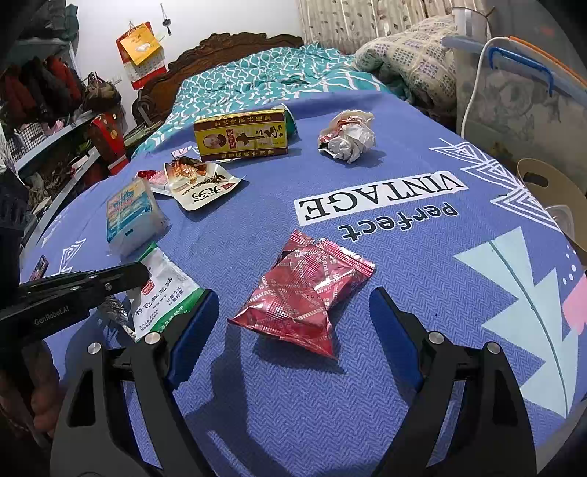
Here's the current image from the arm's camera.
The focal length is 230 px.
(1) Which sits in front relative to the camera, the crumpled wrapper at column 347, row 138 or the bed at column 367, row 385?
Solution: Looks like the bed.
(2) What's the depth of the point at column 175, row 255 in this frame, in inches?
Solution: Depth: 7.1 in.
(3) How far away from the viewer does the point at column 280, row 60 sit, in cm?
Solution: Maybe 151.8 cm.
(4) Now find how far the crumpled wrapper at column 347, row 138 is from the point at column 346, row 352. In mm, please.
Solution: Estimated: 199 mm.
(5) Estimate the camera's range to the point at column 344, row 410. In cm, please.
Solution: About 8.1 cm from the camera.
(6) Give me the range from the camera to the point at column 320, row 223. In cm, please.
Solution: About 17.3 cm.
